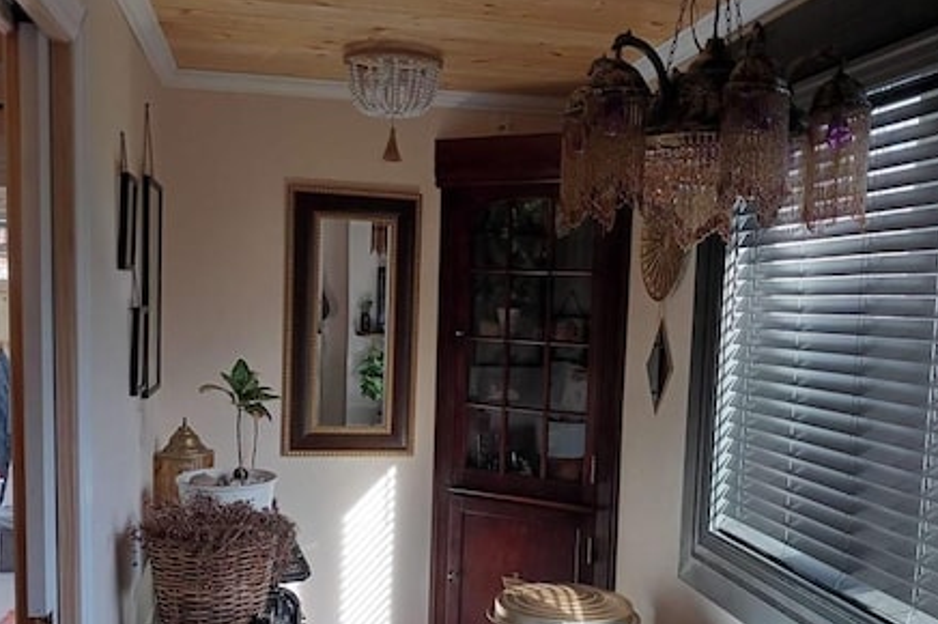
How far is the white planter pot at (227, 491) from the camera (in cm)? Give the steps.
Opposite edges: (177, 489), (276, 489)
Physical size ≈ 29.5 cm
Size in the image = 276 - 177 = 99 px
Focal length ≈ 960 px
Distance from the camera = focal length · physical size / size in the image = 960 · 29.5 / 99 = 286.1 cm
